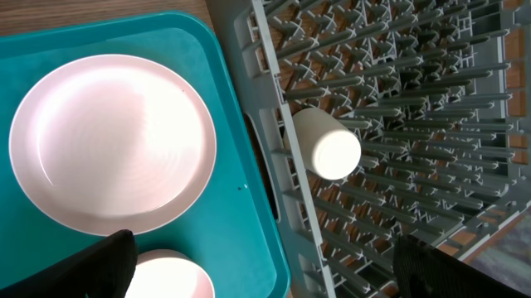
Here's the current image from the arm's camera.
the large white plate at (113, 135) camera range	11 in.
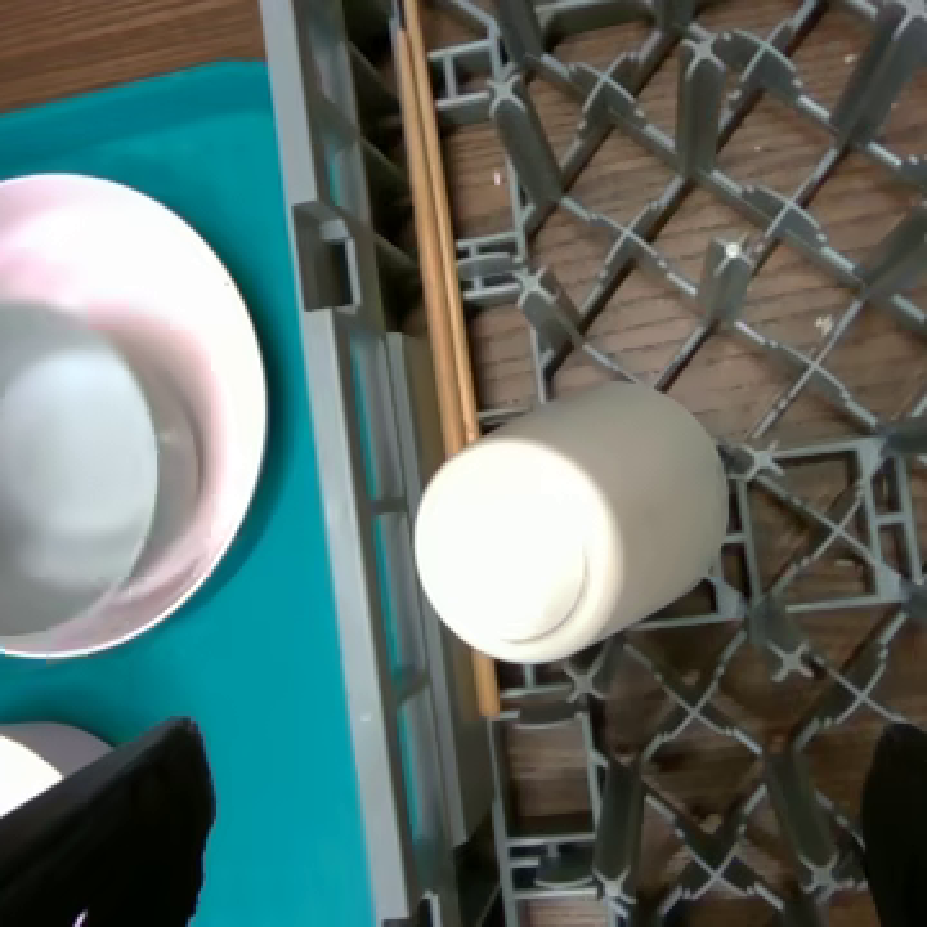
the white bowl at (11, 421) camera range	13 in.
